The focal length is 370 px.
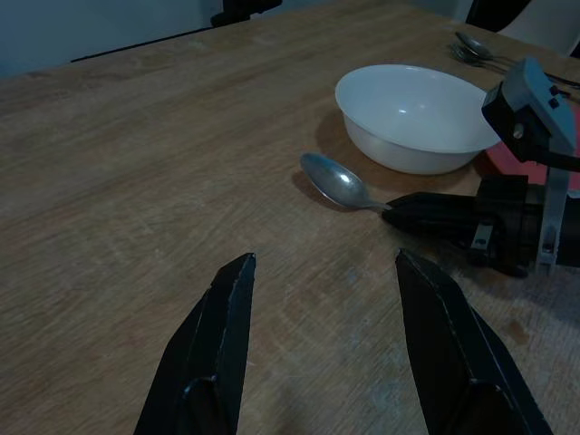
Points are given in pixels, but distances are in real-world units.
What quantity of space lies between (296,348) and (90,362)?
0.361 ft

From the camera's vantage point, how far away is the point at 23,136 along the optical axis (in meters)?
0.327

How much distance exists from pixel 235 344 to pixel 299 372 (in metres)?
0.132

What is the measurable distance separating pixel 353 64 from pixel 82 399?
1.517ft

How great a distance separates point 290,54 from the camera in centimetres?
49.7

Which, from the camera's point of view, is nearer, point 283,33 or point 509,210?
point 509,210

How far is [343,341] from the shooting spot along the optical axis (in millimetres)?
213

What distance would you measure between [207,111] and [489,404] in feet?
1.205

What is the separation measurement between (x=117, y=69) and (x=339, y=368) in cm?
41.1

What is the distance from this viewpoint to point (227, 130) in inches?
14.17

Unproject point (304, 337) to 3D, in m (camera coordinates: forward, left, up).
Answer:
(0.213, -0.007, -0.071)

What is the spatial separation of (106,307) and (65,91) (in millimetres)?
281

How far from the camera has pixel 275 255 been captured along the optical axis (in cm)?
25.5

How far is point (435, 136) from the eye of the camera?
362mm

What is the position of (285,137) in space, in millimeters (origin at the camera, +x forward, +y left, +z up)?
(358, 6, 75)

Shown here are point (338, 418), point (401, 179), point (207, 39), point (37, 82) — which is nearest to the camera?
point (338, 418)

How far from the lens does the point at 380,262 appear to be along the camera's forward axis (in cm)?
25.8

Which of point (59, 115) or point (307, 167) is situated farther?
point (59, 115)

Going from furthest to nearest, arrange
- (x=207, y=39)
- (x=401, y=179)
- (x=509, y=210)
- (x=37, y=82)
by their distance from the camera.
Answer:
(x=207, y=39) > (x=37, y=82) > (x=401, y=179) > (x=509, y=210)

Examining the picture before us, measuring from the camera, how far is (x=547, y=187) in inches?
8.06

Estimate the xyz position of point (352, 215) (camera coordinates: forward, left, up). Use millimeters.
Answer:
(290, -47, -1)

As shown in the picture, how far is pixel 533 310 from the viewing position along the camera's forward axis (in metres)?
0.240

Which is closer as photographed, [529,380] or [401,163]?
[529,380]
